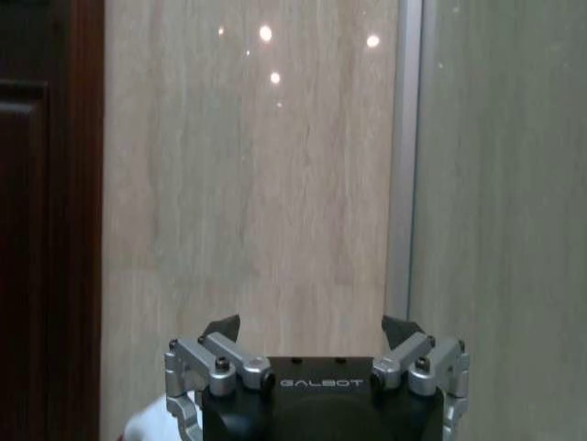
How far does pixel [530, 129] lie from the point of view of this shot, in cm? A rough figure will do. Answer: 53 centimeters.
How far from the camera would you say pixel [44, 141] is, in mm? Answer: 641 millimeters.
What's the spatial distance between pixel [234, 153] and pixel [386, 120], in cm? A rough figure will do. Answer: 28 centimeters.
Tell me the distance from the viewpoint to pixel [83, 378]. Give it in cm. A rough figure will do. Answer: 53 centimeters.
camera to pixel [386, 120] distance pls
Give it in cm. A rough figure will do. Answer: 53 centimeters.
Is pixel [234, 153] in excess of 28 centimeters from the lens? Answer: Yes.
